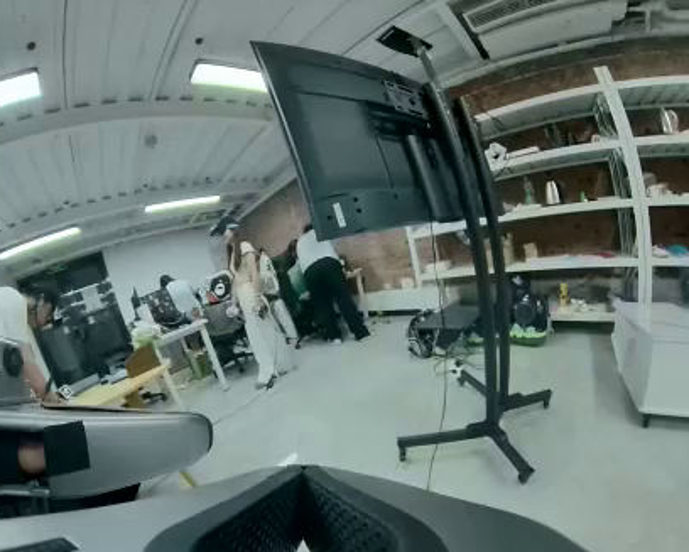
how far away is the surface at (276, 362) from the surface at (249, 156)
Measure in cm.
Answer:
Close to 305.5 cm.
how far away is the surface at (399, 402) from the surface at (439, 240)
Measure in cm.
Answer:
Close to 214.2 cm.
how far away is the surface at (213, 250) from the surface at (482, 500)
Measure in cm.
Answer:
Close to 577.4 cm.
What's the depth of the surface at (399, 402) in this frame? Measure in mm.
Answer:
It's about 1487 mm away.
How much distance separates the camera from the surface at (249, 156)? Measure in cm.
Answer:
I'd estimate 362.3 cm.
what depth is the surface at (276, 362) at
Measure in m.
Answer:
The depth is 2.275 m.
